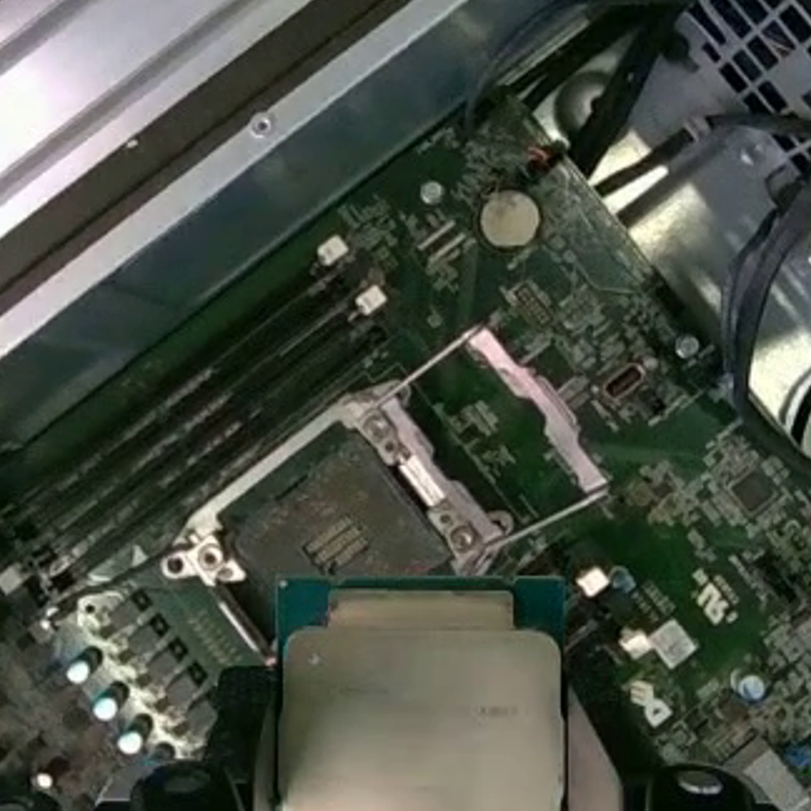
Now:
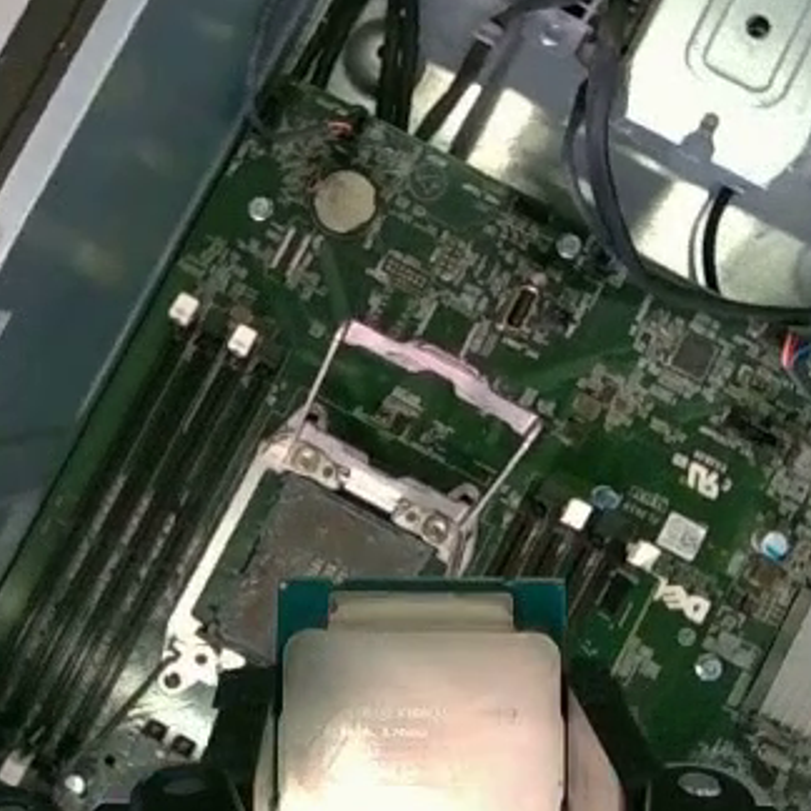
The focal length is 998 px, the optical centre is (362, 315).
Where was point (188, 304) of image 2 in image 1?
[338, 247]
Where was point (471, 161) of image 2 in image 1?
[632, 233]
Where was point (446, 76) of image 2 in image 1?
[642, 149]
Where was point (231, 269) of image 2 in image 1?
[384, 233]
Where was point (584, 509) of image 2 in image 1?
[601, 580]
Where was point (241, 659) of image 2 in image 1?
[243, 577]
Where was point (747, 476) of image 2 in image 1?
[752, 618]
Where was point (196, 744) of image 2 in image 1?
[171, 629]
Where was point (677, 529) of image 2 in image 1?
[670, 635]
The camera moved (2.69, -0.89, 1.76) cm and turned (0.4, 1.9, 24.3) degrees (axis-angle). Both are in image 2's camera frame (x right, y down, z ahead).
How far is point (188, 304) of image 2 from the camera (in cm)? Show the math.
In image 1: (338, 247)
Lens distortion: small
With the camera's turn undone = (338, 247) rotated by (-0.4, -1.9, -24.3) degrees = (281, 277)
Parallax in x = 281 - 188 = 93 px
Pixels from centre = 281 - 362 = -81 px
Depth = (focal length × move right - pixels from centre × move ahead) / parallax = (998 × 2.69 - (-81) × 1.76) / 93 = (2684.62 - (-142.56)) / 93 = 2827.18 / 93 = 30.4 cm
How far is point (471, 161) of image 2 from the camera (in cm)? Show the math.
In image 1: (632, 233)
Lens distortion: small
With the camera's turn undone = (632, 233) rotated by (-0.4, -1.9, -24.3) degrees = (542, 144)
Parallax in x = 542 - 471 = 71 px
Pixels from centre = 542 - 362 = 180 px
Depth = (focal length × move right - pixels from centre × move ahead) / parallax = (998 × 2.69 - 180 × 1.76) / 71 = (2684.62 - 316.8) / 71 = 2367.82 / 71 = 33.3 cm
